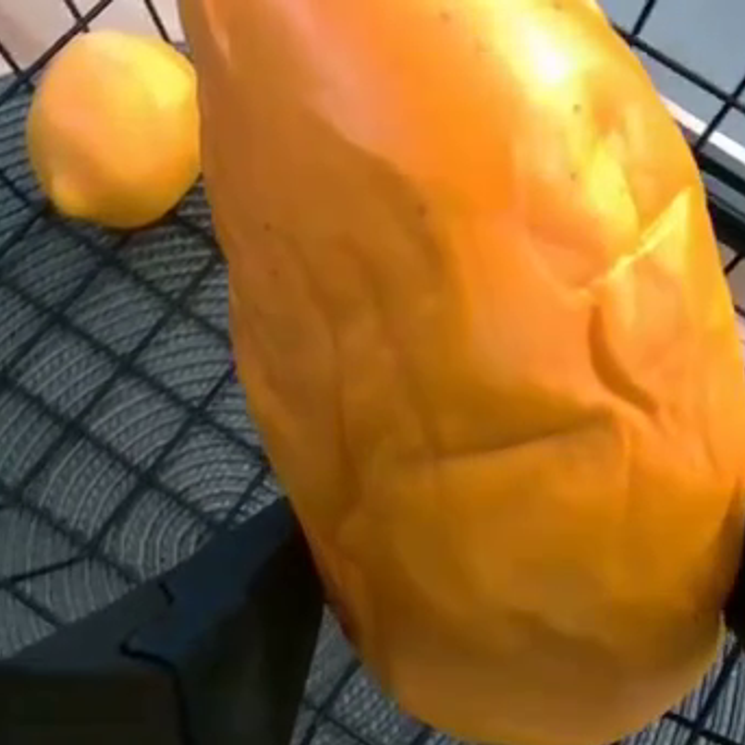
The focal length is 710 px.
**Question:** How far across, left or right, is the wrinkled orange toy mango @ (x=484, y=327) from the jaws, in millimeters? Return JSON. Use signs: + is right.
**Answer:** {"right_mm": -7}

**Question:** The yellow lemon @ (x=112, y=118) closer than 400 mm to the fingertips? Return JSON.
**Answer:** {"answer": true}

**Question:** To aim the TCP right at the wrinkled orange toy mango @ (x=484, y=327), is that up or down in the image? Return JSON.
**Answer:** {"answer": "up"}

